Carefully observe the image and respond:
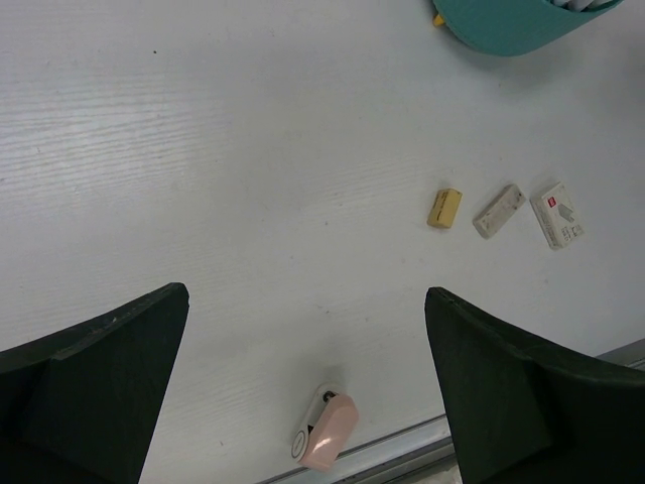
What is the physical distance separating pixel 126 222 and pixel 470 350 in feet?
0.844

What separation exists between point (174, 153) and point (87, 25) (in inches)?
4.13

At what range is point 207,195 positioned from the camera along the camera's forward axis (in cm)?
29.8

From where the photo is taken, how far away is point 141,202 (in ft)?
0.939

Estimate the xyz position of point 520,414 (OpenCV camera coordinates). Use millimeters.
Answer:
(41, 34, 80)

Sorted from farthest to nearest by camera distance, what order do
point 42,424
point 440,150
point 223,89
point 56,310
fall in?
point 440,150
point 223,89
point 56,310
point 42,424

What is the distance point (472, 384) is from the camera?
10.4cm

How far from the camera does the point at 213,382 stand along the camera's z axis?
0.992 ft

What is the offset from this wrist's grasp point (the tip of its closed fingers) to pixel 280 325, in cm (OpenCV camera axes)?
(-2.5, 4.5, 16.6)

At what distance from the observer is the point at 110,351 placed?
0.096m

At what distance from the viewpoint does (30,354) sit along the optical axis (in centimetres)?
8.1

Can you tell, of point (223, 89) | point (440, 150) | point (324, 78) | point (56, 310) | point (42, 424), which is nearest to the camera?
point (42, 424)

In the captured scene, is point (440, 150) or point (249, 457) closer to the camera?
point (249, 457)

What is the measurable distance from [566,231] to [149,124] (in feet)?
1.239

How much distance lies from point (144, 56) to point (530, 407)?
318mm

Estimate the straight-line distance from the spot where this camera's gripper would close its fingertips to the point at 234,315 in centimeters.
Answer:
17.1

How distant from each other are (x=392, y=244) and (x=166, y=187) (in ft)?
0.616

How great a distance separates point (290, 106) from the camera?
314 mm

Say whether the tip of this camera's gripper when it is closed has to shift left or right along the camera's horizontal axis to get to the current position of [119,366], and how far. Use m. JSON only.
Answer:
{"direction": "left", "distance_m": 0.046}

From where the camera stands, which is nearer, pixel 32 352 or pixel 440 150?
pixel 32 352

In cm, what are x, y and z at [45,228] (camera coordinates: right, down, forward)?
(-18.9, -1.4, 27.0)

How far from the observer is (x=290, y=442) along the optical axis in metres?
0.320

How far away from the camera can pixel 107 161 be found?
0.917 ft

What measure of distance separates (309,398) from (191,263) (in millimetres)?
145

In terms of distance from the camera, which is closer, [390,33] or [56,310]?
[56,310]

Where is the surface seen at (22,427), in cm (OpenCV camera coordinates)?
(-5.2, 3.1, 6.8)

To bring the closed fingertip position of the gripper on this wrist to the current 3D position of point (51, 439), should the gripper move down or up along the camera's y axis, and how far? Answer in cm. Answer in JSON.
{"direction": "down", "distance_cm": 2.0}
